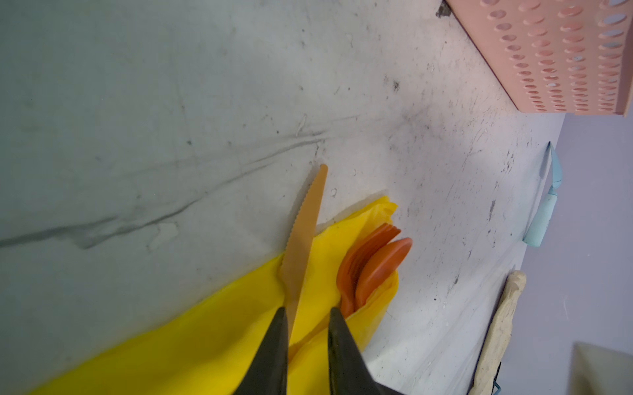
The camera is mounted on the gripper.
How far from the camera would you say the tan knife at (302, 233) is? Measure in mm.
Approximately 105 mm
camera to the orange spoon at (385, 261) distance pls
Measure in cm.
Approximately 12.5 cm
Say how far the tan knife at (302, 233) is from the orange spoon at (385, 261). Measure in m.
Approximately 0.053 m
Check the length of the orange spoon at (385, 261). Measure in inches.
Approximately 1.7 in
